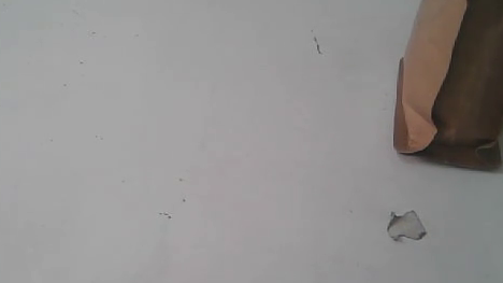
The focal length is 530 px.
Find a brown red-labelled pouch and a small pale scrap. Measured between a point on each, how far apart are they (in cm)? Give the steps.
Brown red-labelled pouch: at (483, 17), depth ≈ 26.6 cm
Small pale scrap: at (406, 225), depth ≈ 29.6 cm
Gap in the image plane ≈ 10.8 cm
Depth gap = 29.6 - 26.6 = 3.0 cm
Total distance = sqrt(gap in the image plane^2 + depth gap^2) = sqrt(10.8^2 + 3.0^2) = 11.2 cm
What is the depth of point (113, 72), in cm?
43.9
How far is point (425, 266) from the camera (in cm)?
27.4
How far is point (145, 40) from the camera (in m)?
0.475
